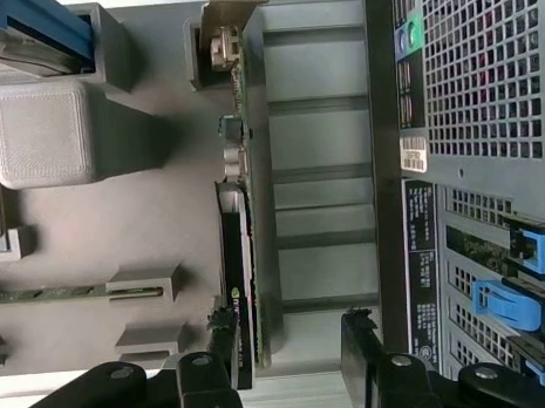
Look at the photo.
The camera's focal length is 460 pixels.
Tell me if the gpu at [240, 221] is farther away than the case wall at [501, 79]. Answer yes or no. Yes
Estimate how far the gpu at [240, 221] lies from the case wall at [501, 79] in the physical scene. Approximately 10.9 centimeters.
Is pixel [525, 81] less than 6 centimeters away from where the picture was taken? Answer yes or no. No
What's the distance to pixel [196, 12] from the camera position? Looks like 25.5 centimeters.
